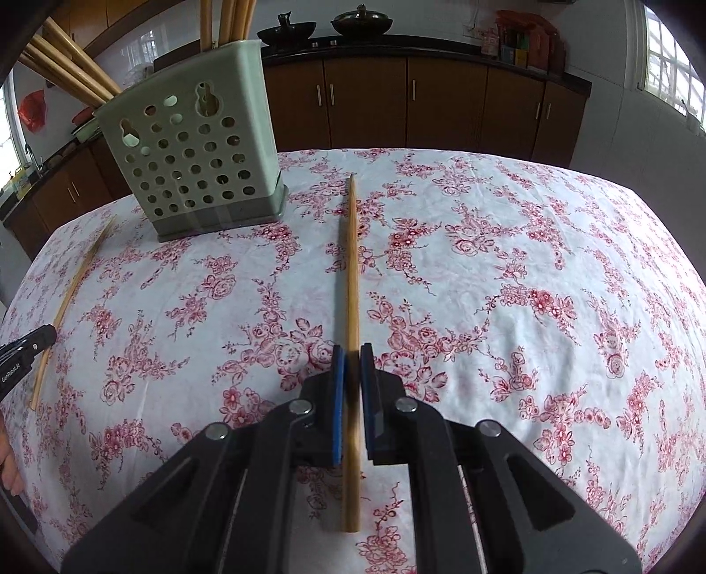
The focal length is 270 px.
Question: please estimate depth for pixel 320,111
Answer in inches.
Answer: It's roughly 42.0 inches from the lens.

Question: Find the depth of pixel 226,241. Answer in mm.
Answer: It's 195 millimetres away.

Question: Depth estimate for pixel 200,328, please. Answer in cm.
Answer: Looks like 14.3 centimetres.

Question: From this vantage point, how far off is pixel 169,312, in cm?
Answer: Looks like 15.1 centimetres.

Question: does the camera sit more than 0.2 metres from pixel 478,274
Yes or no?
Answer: No.

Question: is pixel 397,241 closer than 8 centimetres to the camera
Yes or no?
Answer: No.

